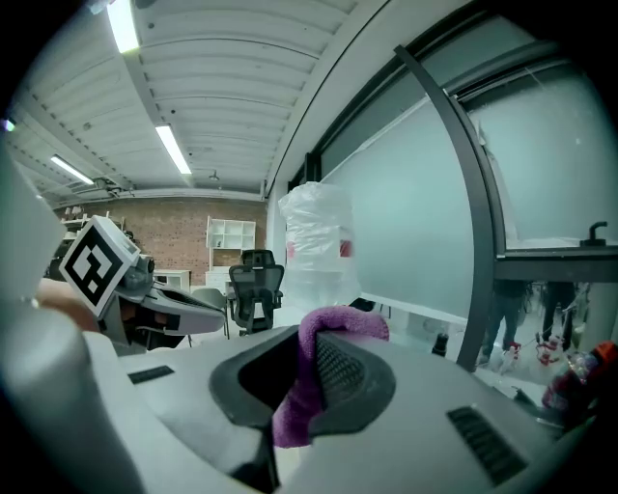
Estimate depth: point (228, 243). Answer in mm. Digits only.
3036
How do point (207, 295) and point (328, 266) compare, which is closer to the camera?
point (328, 266)
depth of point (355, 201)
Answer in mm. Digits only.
1158
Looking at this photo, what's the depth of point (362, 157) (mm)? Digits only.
1047
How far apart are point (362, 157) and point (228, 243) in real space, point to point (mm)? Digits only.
3078
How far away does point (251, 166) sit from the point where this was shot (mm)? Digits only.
2550
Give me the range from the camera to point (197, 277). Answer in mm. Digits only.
2816
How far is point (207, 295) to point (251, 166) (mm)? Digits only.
2523
